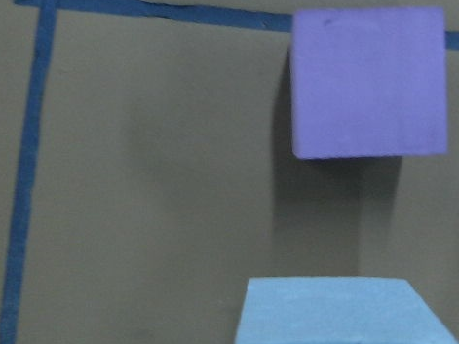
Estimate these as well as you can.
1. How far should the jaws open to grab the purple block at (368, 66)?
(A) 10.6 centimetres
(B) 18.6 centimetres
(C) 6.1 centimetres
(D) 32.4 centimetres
(C) 6.1 centimetres
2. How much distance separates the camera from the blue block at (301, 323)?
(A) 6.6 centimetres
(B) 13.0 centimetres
(B) 13.0 centimetres
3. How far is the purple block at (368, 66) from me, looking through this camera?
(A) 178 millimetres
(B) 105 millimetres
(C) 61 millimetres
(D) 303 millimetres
(A) 178 millimetres
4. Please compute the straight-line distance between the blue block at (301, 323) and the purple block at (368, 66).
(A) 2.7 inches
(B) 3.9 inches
(B) 3.9 inches
